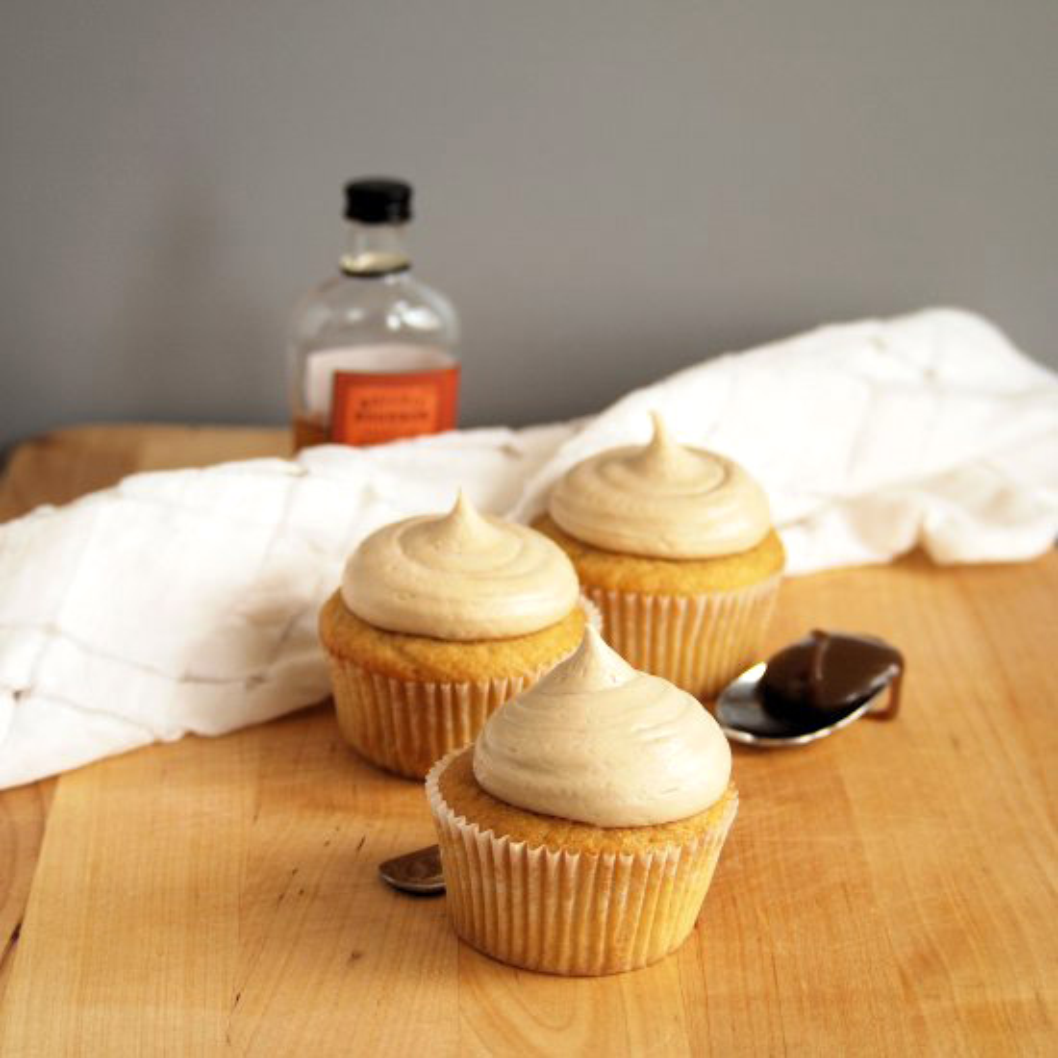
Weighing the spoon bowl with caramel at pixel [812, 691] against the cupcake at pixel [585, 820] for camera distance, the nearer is the cupcake.
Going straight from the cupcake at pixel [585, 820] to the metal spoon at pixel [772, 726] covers 12 cm.
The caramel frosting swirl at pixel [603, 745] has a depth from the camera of 60 cm.
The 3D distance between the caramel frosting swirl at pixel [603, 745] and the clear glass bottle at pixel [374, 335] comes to 25 cm.
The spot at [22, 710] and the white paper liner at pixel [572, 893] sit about 16 cm from each other.
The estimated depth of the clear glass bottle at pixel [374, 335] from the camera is 81 cm.
